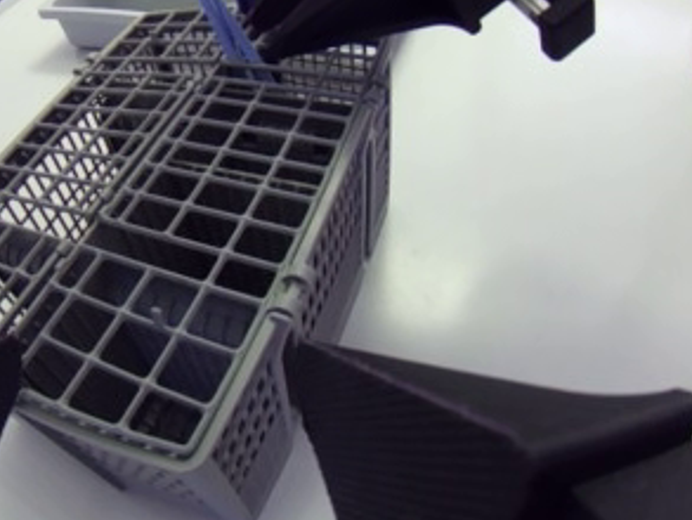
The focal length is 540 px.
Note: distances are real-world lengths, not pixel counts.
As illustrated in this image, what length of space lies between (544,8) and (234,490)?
0.622ft

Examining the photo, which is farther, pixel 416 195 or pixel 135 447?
pixel 416 195

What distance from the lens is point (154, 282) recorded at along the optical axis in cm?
15.4

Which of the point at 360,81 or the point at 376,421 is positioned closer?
the point at 376,421

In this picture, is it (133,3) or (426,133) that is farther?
(133,3)

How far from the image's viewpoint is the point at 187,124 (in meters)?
0.198

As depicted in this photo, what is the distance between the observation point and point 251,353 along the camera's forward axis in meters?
0.142

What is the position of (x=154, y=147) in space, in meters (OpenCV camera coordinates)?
(-0.071, -0.042, 0.189)

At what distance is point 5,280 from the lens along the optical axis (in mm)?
155

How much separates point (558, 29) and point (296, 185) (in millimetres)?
103

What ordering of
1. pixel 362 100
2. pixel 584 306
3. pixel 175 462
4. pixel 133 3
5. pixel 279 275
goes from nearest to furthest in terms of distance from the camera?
pixel 175 462
pixel 279 275
pixel 362 100
pixel 584 306
pixel 133 3

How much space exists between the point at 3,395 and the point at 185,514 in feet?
0.542

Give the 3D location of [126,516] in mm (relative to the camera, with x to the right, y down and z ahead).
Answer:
(-93, 123, 216)

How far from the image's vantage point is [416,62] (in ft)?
1.413

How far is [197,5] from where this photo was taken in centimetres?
47.2

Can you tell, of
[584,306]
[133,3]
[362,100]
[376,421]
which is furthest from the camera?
[133,3]

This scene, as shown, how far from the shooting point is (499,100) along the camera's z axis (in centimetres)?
39.8

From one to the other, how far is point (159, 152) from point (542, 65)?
14.39 inches

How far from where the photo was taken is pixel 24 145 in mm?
197

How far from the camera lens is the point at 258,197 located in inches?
6.86

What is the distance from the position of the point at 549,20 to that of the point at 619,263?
20.1 centimetres

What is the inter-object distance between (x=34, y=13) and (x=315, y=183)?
0.630 metres

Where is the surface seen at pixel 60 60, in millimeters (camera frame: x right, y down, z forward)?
(-291, -212, 474)
